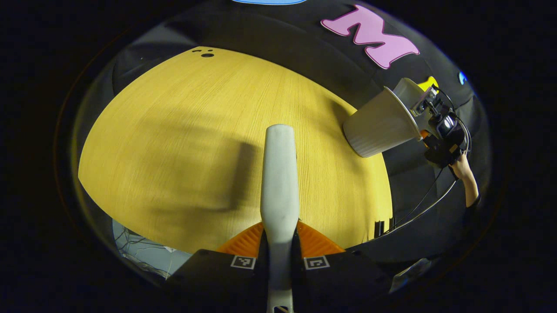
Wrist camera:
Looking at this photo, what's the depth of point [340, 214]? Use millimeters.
The depth is 286 millimeters.
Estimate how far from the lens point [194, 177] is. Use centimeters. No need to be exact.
Estimated at 19 centimeters.
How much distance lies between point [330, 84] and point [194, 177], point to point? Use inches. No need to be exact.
Around 25 inches, point to point.
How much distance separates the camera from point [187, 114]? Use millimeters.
Its depth is about 220 millimeters.
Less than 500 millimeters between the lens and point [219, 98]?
yep
